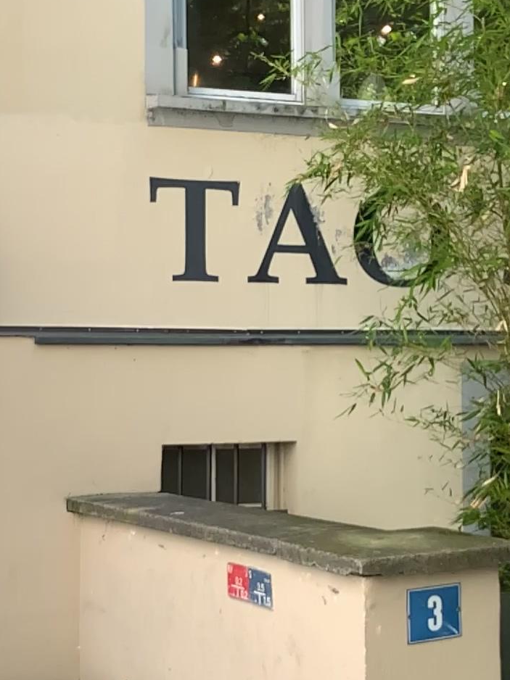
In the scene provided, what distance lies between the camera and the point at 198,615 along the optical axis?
13.8 ft

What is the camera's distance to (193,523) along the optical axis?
4.35m

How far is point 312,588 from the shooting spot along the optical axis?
357cm

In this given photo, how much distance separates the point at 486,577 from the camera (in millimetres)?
3599

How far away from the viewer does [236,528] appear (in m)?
4.11

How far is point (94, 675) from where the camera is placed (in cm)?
497

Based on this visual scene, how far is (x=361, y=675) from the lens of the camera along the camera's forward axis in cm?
338
